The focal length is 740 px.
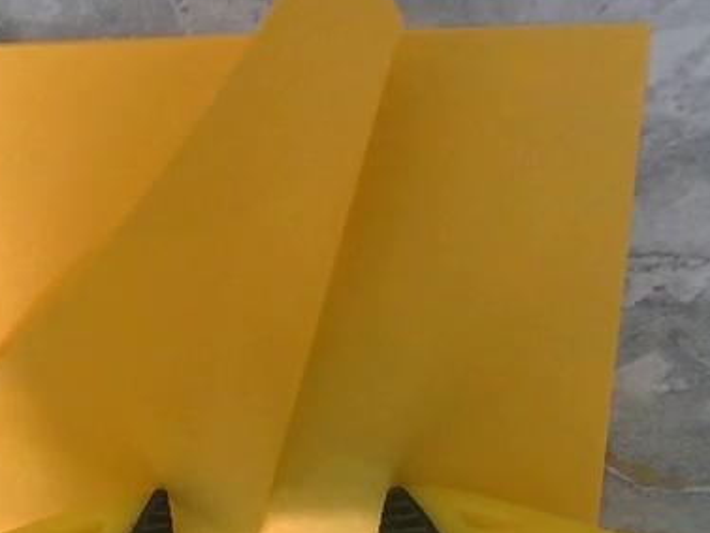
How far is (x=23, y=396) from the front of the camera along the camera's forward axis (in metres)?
0.10

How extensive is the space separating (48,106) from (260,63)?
0.03 metres

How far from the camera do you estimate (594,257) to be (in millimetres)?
80

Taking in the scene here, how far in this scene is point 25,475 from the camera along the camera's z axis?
100 millimetres

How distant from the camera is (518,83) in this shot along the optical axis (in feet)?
0.25

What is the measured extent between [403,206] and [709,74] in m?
0.03

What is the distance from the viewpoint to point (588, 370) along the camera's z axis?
0.08m

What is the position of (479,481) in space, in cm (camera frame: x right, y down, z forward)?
(1.5, 2.6, 9.0)

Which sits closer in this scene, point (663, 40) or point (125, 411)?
point (663, 40)

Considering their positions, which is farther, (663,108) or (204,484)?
(204,484)

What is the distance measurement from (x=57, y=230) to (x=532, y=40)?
58 millimetres

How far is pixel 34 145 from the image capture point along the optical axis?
8.4 cm

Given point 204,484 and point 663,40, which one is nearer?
point 663,40

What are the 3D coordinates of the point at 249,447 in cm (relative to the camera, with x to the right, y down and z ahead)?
(-1.3, 2.3, 9.3)

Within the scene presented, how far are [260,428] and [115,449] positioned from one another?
21 mm

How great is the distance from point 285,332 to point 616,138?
1.63 inches

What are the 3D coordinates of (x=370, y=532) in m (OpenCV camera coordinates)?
(0.002, 0.034, 0.095)

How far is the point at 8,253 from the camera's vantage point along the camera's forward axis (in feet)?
0.29

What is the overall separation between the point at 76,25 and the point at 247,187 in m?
0.03

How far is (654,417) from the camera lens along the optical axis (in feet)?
0.28

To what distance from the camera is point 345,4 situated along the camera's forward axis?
2.94 inches
